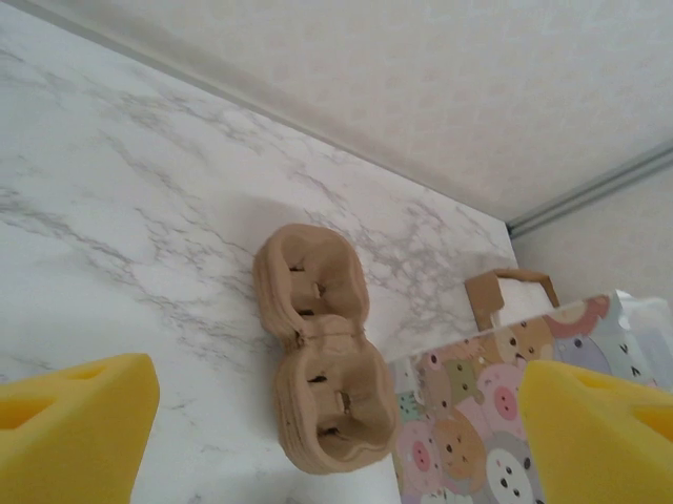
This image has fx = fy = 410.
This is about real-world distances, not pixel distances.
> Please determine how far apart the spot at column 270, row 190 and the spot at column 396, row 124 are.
23.5 cm
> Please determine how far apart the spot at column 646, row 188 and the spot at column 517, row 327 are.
59.4 cm
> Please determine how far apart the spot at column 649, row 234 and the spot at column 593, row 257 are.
9.7 cm
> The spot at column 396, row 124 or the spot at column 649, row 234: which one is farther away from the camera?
the spot at column 649, row 234
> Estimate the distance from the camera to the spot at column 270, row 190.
49.2 cm
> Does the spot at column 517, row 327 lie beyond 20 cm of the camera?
yes
